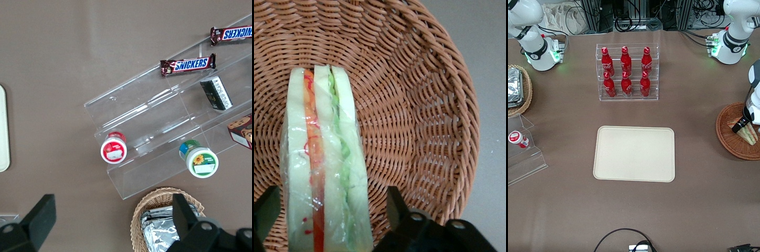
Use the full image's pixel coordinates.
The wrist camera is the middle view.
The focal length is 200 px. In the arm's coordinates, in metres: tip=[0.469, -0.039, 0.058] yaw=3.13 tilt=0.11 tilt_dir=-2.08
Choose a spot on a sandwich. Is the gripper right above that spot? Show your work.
Sandwich: pixel (323, 173)
Going straight down, the gripper lands at: (334, 193)
Gap right in the image ≈ -0.005 m
Gap up in the image ≈ 0.029 m
Image right, in the arm's axes = (cos(yaw), sin(yaw)) = (cos(3.13), sin(3.13)) = (-1.000, 0.012)
Image up, in the arm's axes = (-sin(yaw), cos(yaw)) = (-0.012, -1.000)
Move = gap right · image right + gap up · image up = -0.005 · (-1.000, 0.012) + 0.029 · (-0.012, -1.000) = (0.005, -0.029) m
Target = tip + move = (0.469, -0.039) + (0.005, -0.029) = (0.474, -0.068) m
Distance to move = √(0.005² + (-0.029)²) = 0.029 m
Lined up (within 0.02 m)? 0.029 ≥ 0.02, so no
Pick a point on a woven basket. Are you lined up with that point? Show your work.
Woven basket: pixel (427, 105)
Going straight down, the gripper lands at: (334, 193)
Gap right in the image ≈ 0.086 m
Gap up in the image ≈ 0.071 m
Image right, in the arm's axes = (cos(yaw), sin(yaw)) = (cos(3.13), sin(3.13)) = (-1.000, 0.012)
Image up, in the arm's axes = (-sin(yaw), cos(yaw)) = (-0.012, -1.000)
Move = gap right · image right + gap up · image up = 0.086 · (-1.000, 0.012) + 0.071 · (-0.012, -1.000) = (-0.087, -0.070) m
Target = tip + move = (0.469, -0.039) + (-0.087, -0.070) = (0.382, -0.109) m
Distance to move = √((-0.087)² + (-0.070)²) = 0.112 m
Lined up (within 0.02 m)? 0.112 ≥ 0.02, so no
